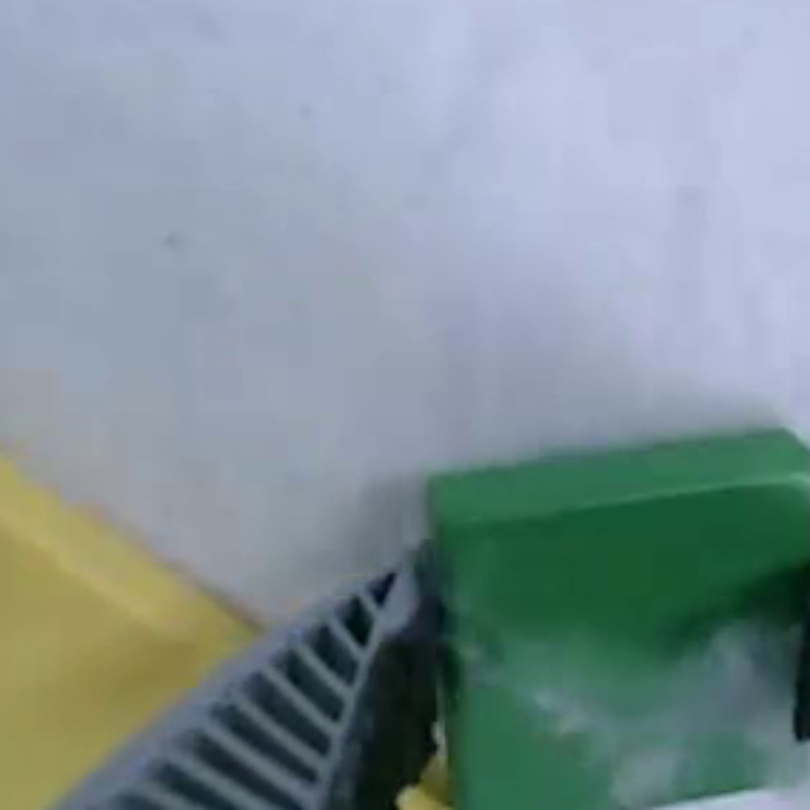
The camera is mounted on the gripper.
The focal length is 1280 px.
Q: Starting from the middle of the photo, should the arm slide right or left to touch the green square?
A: Right.
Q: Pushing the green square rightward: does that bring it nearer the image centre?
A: No.
